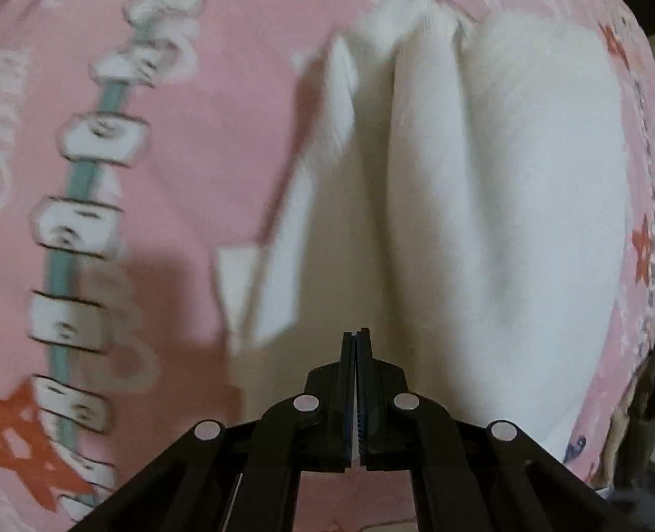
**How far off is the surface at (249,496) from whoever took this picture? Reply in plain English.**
From where the picture was taken, the surface at (249,496) is about 1.9 in away.

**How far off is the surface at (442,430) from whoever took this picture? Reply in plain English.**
From where the picture was taken, the surface at (442,430) is about 2.5 in away.

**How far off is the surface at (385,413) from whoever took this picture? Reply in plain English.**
From where the picture was taken, the surface at (385,413) is about 2.9 in away.

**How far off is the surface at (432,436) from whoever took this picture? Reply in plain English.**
From where the picture was taken, the surface at (432,436) is about 2.5 in away.

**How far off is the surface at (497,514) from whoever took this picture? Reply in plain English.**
From where the picture was taken, the surface at (497,514) is about 1.7 in away.

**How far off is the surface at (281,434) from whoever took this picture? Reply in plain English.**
From where the picture was taken, the surface at (281,434) is about 2.7 in away.

